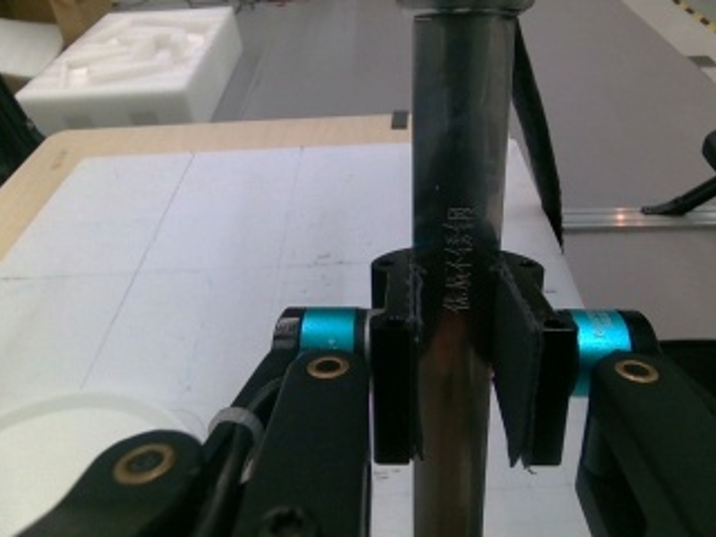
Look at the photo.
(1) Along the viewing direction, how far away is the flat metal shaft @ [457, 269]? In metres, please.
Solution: about 0.088 metres
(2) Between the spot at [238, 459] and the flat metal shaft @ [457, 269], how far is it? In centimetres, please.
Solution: about 4.8 centimetres
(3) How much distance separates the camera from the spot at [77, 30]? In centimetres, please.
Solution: about 219.6 centimetres
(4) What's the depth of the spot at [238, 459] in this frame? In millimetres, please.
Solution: about 62 millimetres
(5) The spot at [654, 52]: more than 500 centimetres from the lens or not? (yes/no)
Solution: no
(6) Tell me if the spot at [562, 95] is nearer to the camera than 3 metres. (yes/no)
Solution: yes
